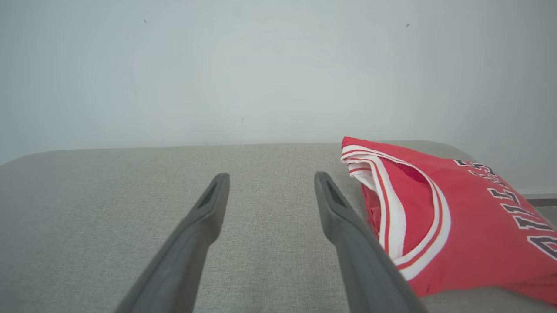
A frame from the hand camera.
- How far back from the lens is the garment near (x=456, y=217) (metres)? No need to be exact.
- Maybe 0.19m.
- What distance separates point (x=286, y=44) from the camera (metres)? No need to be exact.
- Point (x=286, y=44) sits about 0.47m away.
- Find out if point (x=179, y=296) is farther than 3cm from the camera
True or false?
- true
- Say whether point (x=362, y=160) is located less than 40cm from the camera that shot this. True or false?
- true
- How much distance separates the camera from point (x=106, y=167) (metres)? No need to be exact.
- Close to 0.39m.
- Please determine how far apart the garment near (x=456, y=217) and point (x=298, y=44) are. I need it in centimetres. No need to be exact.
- Looks like 44cm.
